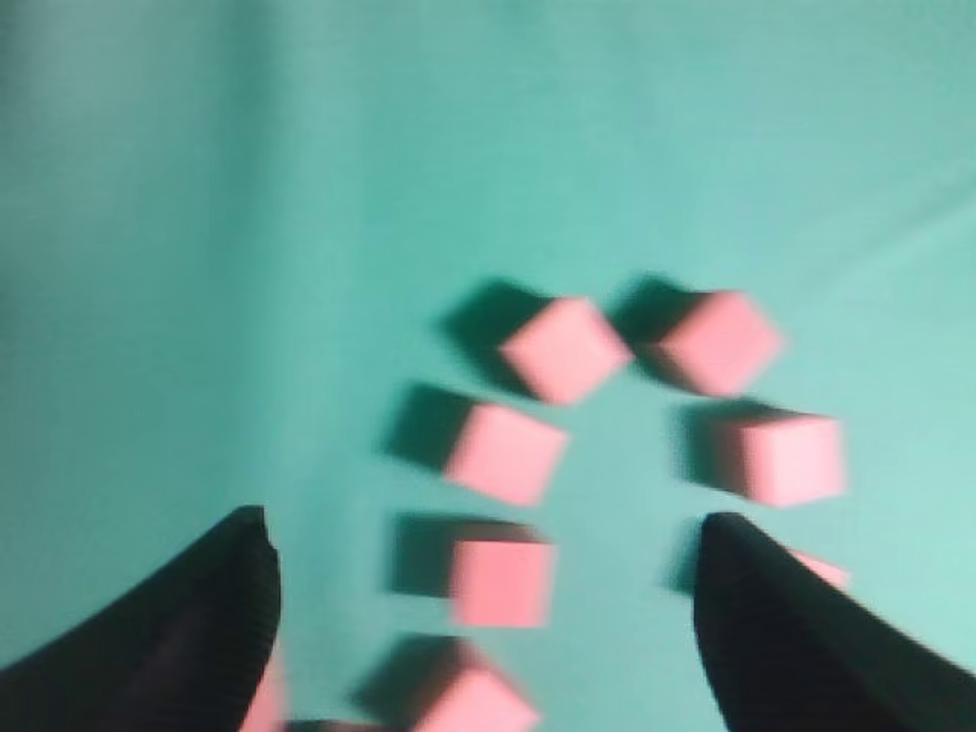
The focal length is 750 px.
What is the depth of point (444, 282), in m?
0.29
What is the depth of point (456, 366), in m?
0.29
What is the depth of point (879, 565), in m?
0.32
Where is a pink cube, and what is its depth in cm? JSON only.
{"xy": [568, 349], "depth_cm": 26.5}
